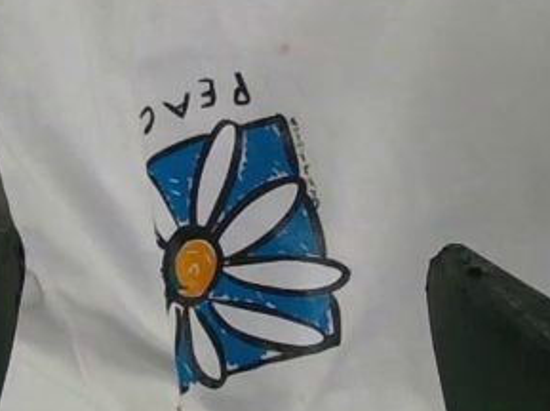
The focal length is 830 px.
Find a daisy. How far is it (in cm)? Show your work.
Position in the image: (244, 254)
Opposite edges: (234, 122), (267, 364)
Size in the image = √((267 − 234)² + (364 − 122)²) = 244 px
Physical size ≈ 7.0 cm
Distance = focal length × physical size / size in the image = 830 × 7.0 / 244 = 23.8 cm
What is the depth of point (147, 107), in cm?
25.7
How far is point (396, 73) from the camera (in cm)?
21.2
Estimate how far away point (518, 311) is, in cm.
10.5
